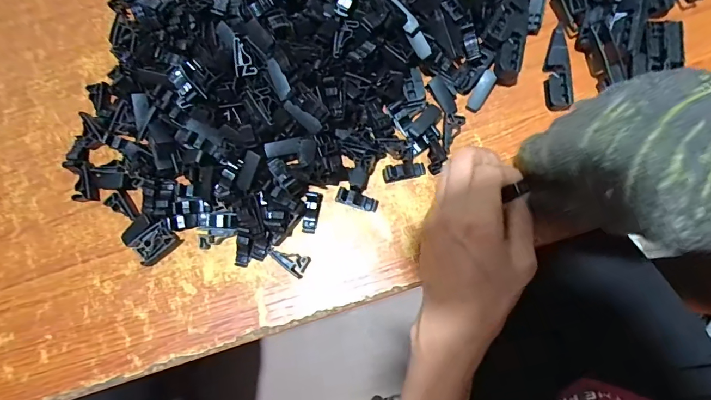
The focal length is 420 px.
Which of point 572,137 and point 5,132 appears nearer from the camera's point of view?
point 572,137

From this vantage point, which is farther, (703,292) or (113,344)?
(703,292)

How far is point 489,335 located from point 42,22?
0.418 metres

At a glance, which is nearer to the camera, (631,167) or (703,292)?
(631,167)

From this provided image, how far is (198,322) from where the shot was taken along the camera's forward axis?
11.61 inches

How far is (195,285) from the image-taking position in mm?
301

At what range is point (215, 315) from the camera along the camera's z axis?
0.296 m

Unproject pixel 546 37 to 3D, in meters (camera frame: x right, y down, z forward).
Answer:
(0.148, -0.126, 0.324)

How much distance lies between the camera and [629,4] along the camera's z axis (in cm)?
29.9

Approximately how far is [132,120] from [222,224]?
4.22 inches

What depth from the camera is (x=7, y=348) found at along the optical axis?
29.6 cm

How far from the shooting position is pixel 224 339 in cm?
29.3

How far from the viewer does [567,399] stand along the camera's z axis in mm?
276

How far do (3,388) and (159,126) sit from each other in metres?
0.213

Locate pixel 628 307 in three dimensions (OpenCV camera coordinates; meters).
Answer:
(0.237, 0.093, 0.363)

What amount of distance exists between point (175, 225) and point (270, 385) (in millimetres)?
619

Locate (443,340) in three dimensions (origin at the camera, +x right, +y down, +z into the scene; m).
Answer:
(0.053, 0.084, 0.252)

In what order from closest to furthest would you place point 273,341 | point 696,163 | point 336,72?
point 696,163 → point 336,72 → point 273,341

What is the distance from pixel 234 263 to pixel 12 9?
29.1 centimetres

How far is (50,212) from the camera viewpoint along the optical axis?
315mm

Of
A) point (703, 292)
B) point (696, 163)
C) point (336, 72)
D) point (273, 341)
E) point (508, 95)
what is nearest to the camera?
point (696, 163)

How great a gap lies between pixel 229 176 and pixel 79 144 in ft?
0.424

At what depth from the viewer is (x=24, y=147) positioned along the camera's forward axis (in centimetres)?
32.6
